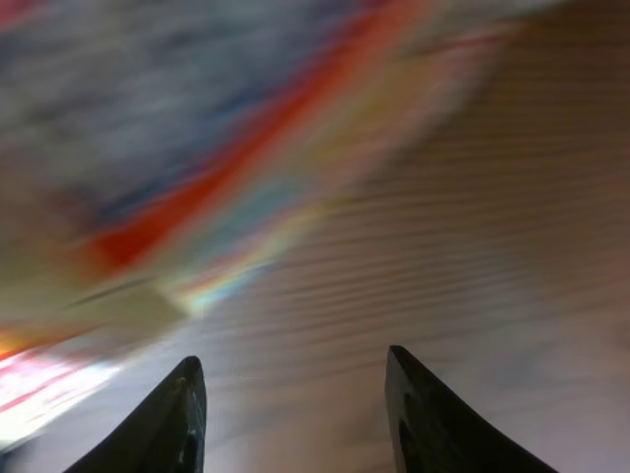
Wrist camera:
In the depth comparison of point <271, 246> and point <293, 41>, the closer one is point <293, 41>.
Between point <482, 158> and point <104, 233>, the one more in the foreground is point <104, 233>.
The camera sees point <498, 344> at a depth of 21.8 cm.
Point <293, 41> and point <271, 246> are 6.1 cm apart.
